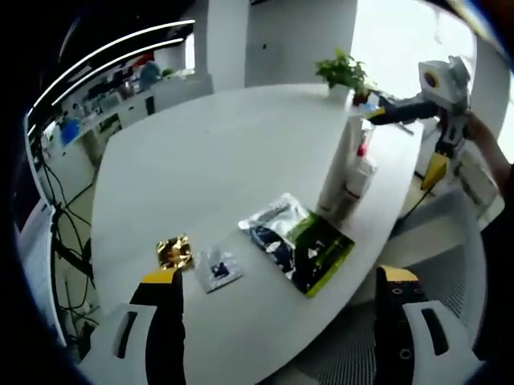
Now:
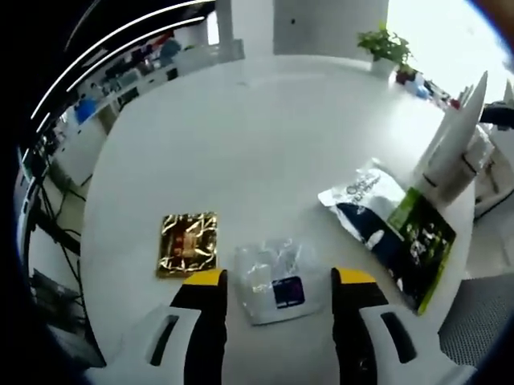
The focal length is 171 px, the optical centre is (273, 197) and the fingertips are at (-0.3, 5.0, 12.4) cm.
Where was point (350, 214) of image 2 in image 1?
[257, 233]
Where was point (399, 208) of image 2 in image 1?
[296, 227]
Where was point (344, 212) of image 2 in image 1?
[254, 232]
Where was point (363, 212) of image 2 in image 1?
[266, 232]
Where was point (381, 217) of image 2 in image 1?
[279, 234]
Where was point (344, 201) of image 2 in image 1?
[256, 225]
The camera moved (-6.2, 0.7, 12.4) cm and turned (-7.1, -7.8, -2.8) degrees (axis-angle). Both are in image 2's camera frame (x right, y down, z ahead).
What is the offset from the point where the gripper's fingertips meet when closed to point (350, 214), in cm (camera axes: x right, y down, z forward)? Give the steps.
In image 1: (257, 233)
Lens distortion: too large to triangulate
Depth by eye ≈ 14.6 cm
Right of the camera ≈ 7.2 cm
Down from the camera ≈ 1.6 cm
Offset = (right, down, depth) - fingertips = (7.2, 1.6, 14.6) - (-0.3, 5.0, 12.4) = (7.5, -3.4, 2.2) cm
Would the fingertips close on that exact spot? no
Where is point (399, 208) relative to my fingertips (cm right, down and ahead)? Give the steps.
In image 1: (296, 227)
Lens distortion: too large to triangulate
Depth by eye ≈ 14.6 cm
Right of the camera ≈ 13.5 cm
Down from the camera ≈ 1.1 cm
Offset = (right, down, depth) - fingertips = (13.5, 1.1, 14.6) - (-0.3, 5.0, 12.4) = (13.8, -3.9, 2.2) cm
Would the fingertips close on that exact spot? no
